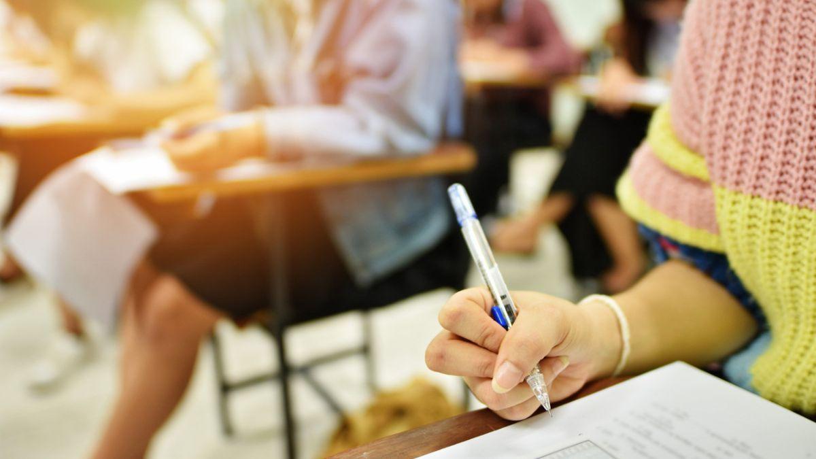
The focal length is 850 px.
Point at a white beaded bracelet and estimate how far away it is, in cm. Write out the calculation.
Position in the image: (621, 325)
Edge pixels: (604, 295), (625, 366)
Size in the image = sqrt((625 - 604)^2 + (366 - 295)^2) = 74 px
Physical size: about 4.9 cm
Distance = focal length * physical size / size in the image = 850 * 4.9 / 74 = 56.3 cm
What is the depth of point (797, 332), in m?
0.546
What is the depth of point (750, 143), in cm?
53.6
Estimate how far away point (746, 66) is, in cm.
53.8
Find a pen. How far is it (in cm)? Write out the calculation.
Position in the image: (492, 277)
Edge pixels: (453, 185), (551, 415)
Size in the image = sqrt((551 - 453)^2 + (415 - 185)^2) = 250 px
Physical size: about 15.1 cm
Distance = focal length * physical size / size in the image = 850 * 15.1 / 250 = 51.3 cm
